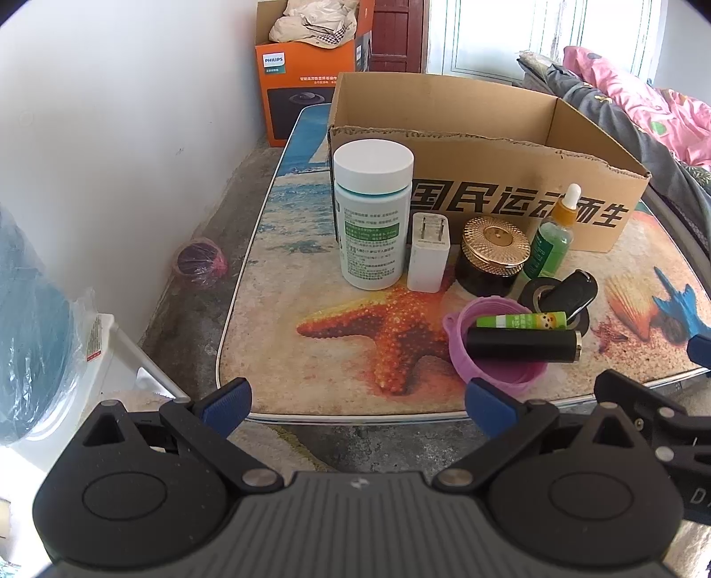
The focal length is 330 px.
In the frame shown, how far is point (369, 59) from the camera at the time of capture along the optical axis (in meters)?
1.318

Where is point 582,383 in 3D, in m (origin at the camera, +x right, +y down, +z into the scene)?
(0.175, 0.062, 0.210)

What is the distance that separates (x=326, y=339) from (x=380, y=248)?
0.077 meters

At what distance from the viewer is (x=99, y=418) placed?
0.070m

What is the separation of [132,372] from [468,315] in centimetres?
50.0

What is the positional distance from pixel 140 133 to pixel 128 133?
54mm

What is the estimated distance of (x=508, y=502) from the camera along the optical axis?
49 millimetres

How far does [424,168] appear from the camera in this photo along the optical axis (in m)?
0.237

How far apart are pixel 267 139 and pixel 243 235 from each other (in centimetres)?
75.9

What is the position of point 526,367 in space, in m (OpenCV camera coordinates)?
(0.116, 0.044, 0.204)

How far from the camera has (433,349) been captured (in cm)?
23.5

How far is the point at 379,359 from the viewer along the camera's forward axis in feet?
0.760

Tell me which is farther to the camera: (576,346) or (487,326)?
(487,326)

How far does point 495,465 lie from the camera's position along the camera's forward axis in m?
0.061

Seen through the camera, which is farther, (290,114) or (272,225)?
(290,114)

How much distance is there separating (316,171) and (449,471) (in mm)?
396

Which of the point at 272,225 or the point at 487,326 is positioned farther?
the point at 272,225

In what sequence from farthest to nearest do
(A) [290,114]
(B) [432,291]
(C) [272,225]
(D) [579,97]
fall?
(A) [290,114]
(D) [579,97]
(C) [272,225]
(B) [432,291]

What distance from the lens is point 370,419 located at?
0.675 ft

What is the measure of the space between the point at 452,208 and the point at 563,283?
0.375 feet

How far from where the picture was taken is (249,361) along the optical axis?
0.232 metres

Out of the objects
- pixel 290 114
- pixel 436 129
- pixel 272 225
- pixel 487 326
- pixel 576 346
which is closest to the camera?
pixel 576 346

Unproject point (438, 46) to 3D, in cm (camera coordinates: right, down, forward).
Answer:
(50.1, -158.9, 155.0)
